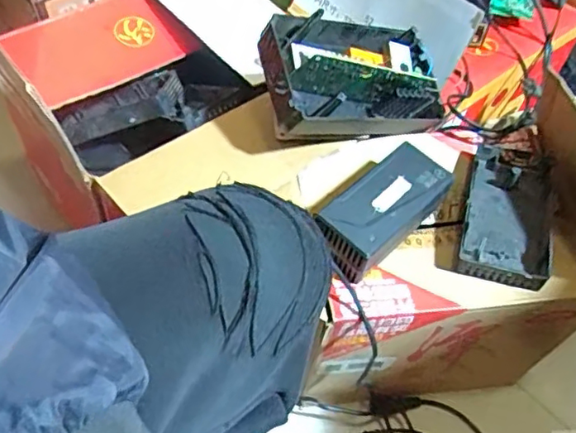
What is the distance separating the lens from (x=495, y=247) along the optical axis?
62.9cm

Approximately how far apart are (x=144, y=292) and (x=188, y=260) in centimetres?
3.0

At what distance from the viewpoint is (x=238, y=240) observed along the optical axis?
332mm

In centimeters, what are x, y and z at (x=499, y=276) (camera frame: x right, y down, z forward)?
(21.8, 6.1, 60.1)

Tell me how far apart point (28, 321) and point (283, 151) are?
1.477 feet

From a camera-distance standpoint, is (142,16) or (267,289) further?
(142,16)

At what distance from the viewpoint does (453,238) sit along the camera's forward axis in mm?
657

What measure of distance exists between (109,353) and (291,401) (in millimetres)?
157

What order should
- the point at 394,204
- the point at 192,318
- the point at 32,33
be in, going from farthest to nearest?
1. the point at 32,33
2. the point at 394,204
3. the point at 192,318

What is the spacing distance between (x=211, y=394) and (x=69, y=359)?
9.5 centimetres

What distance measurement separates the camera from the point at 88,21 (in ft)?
2.681

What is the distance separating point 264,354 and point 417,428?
528mm

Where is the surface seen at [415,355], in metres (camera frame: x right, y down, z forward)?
(0.149, 0.162, 0.680)

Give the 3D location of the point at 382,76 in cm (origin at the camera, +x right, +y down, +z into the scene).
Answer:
(10.3, -15.3, 63.8)

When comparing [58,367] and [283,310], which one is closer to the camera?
[58,367]

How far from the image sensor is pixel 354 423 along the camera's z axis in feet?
2.591

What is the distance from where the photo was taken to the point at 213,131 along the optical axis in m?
0.697

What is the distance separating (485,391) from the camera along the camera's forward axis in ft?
2.709

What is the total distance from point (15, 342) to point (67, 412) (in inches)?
1.64

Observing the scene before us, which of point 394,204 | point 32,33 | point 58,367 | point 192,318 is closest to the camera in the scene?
point 58,367

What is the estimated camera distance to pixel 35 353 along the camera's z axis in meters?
0.249

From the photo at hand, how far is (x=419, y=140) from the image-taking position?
70.8cm

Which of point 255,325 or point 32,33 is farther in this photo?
point 32,33
